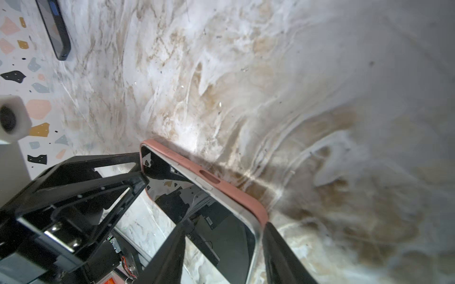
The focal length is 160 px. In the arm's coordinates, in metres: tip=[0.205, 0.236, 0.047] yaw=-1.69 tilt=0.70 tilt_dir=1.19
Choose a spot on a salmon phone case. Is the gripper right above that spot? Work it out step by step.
Salmon phone case: pixel (236, 194)
Spot straight below the gripper: (235, 218)
Offset right in the image ≈ -0.007 m
Offset up in the image ≈ 0.008 m
Image right, in the arm's axes = (cos(yaw), sin(yaw)) = (cos(-1.69), sin(-1.69)) = (-0.119, -0.993)
Image up, in the arm's axes = (-sin(yaw), cos(yaw)) = (0.993, -0.119)
Move = offset right × image right + offset up × image up = -0.007 × (-0.119, -0.993) + 0.008 × (0.993, -0.119) = (0.009, 0.006) m
Goal = tip + move = (0.205, 0.236) + (0.009, 0.006) = (0.214, 0.242) m
Distance to move = √(0.009² + 0.006²) = 0.011 m
Lined up (within 0.02 m)? 0.011 < 0.02, so yes
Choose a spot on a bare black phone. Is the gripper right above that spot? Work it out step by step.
Bare black phone: pixel (56, 31)
Spot straight below the gripper: (235, 218)
Offset right in the image ≈ -0.352 m
Offset up in the image ≈ 0.159 m
Image right, in the arm's axes = (cos(yaw), sin(yaw)) = (cos(-1.69), sin(-1.69)) = (-0.119, -0.993)
Image up, in the arm's axes = (-sin(yaw), cos(yaw)) = (0.993, -0.119)
Move = offset right × image right + offset up × image up = -0.352 × (-0.119, -0.993) + 0.159 × (0.993, -0.119) = (0.200, 0.331) m
Goal = tip + move = (0.205, 0.236) + (0.200, 0.331) = (0.405, 0.567) m
Distance to move = √(0.200² + 0.331²) = 0.387 m
Lined up (within 0.02 m)? 0.387 ≥ 0.02, so no
